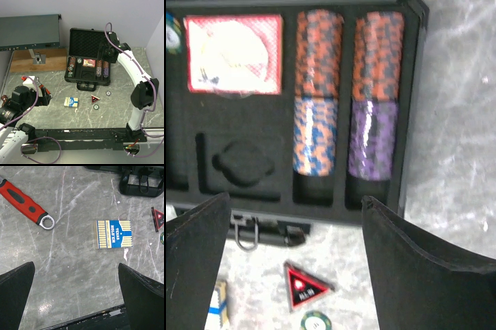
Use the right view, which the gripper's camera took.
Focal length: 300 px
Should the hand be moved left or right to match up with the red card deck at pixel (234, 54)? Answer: left
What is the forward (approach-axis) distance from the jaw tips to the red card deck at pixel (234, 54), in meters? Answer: ~0.163 m
